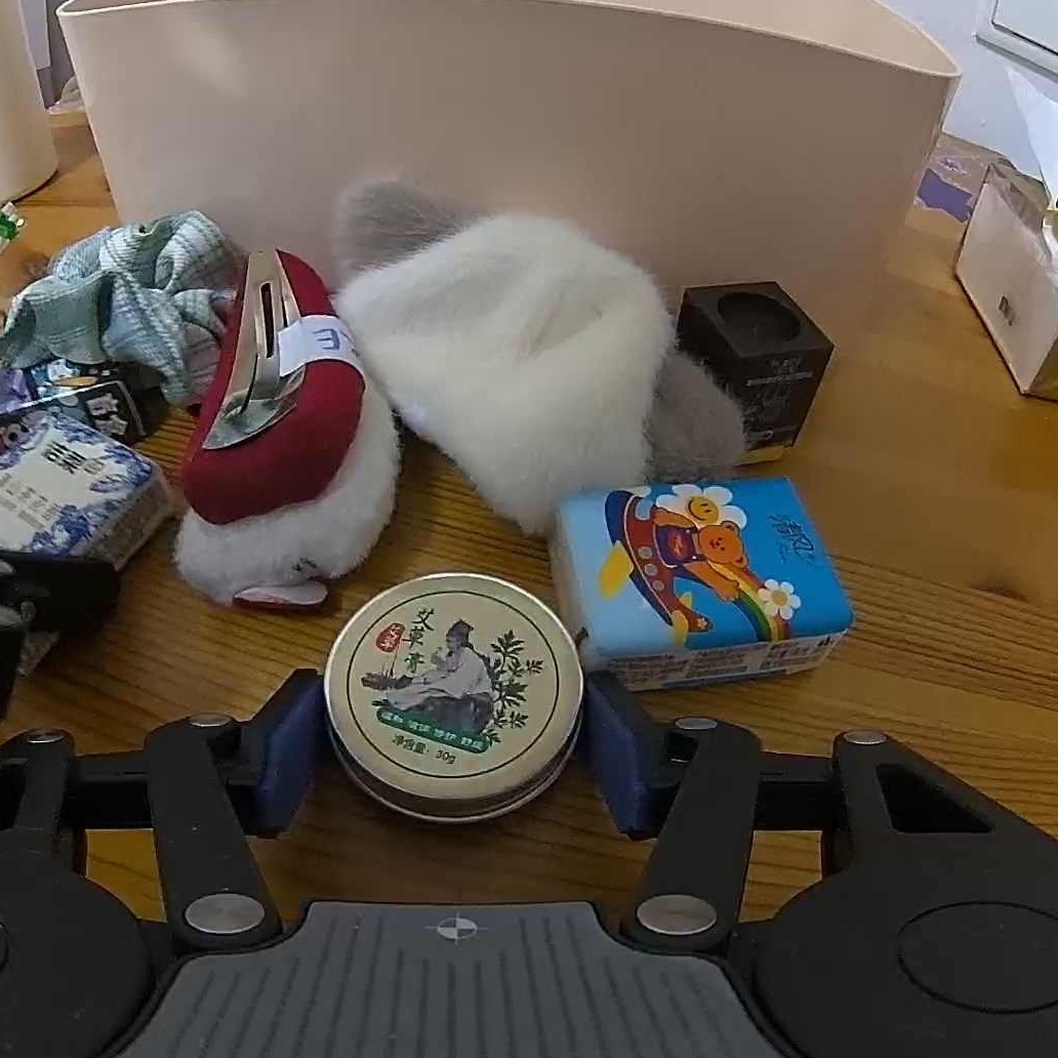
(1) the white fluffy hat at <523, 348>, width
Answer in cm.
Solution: 7.3 cm
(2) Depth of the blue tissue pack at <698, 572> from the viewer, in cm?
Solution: 16.6 cm
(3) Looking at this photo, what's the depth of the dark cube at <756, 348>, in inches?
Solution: 7.3 in
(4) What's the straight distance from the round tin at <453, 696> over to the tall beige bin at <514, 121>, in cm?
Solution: 14.6 cm
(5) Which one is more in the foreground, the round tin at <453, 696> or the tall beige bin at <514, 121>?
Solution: the round tin
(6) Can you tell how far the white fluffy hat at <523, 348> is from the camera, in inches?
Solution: 7.5 in
